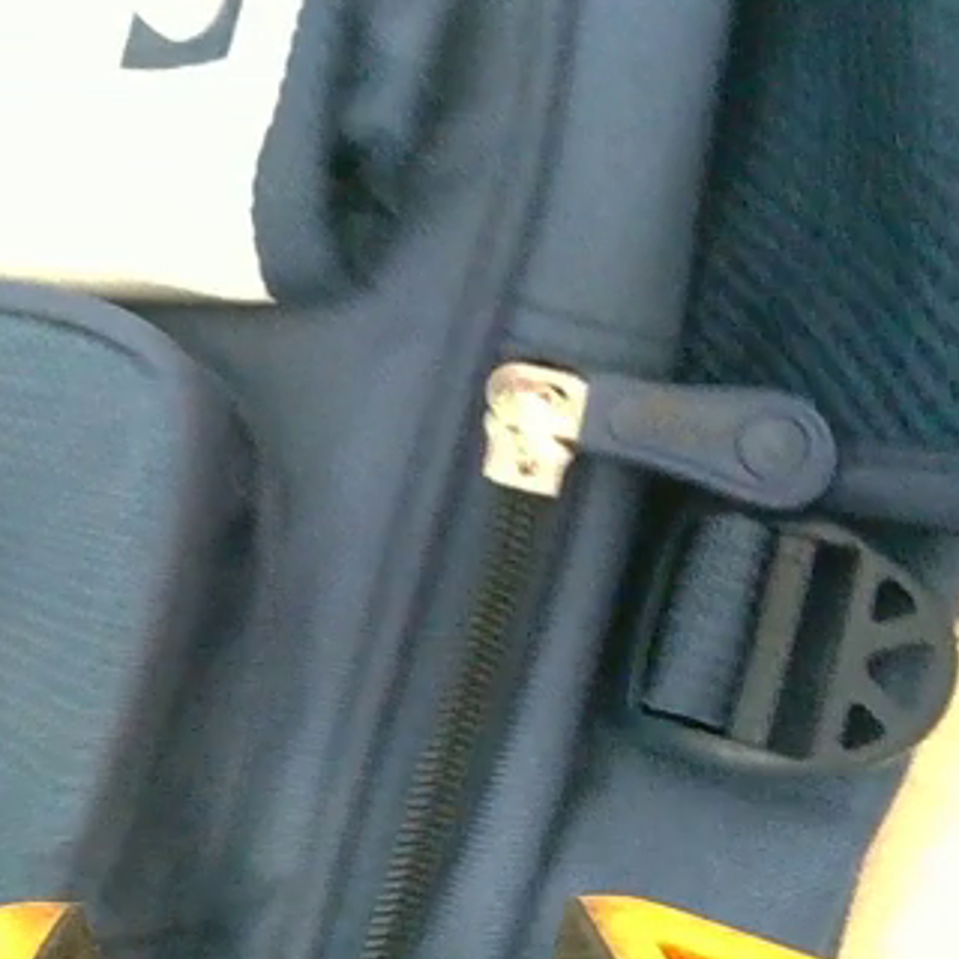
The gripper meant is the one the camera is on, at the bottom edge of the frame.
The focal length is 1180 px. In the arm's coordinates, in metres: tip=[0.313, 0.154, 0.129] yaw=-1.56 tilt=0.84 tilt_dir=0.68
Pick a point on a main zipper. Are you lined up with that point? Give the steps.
Main zipper: at (460, 690)
Going straight down, the gripper lands at: (655, 859)
Gap right in the image ≈ -0.015 m
Gap up in the image ≈ 0.021 m
Image right, in the arm's axes = (cos(yaw), sin(yaw)) = (cos(-1.56), sin(-1.56)) = (0.011, -1.000)
Image up, in the arm's axes = (-sin(yaw), cos(yaw)) = (1.000, 0.011)
Move = gap right * image right + gap up * image up = -0.015 * (0.011, -1.000) + 0.021 * (1.000, 0.011) = (0.021, 0.015) m
Target = tip + move = (0.313, 0.154) + (0.021, 0.015) = (0.334, 0.169) m
Distance to move = sqrt(0.021^2 + 0.015^2) = 0.026 m
Lined up (within 0.02 m)? 0.026 >= 0.02, so no
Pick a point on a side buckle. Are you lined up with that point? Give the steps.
Side buckle: at (798, 663)
Going straight down, the gripper lands at: (655, 859)
Gap right in the image ≈ 0.021 m
Gap up in the image ≈ 0.024 m
Image right, in the arm's axes = (cos(yaw), sin(yaw)) = (cos(-1.56), sin(-1.56)) = (0.011, -1.000)
Image up, in the arm's axes = (-sin(yaw), cos(yaw)) = (1.000, 0.011)
Move = gap right * image right + gap up * image up = 0.021 * (0.011, -1.000) + 0.024 * (1.000, 0.011) = (0.024, -0.021) m
Target = tip + move = (0.313, 0.154) + (0.024, -0.021) = (0.337, 0.133) m
Distance to move = sqrt(0.024^2 + (-0.021)^2) = 0.032 m
Lined up (within 0.02 m)? 0.032 >= 0.02, so no
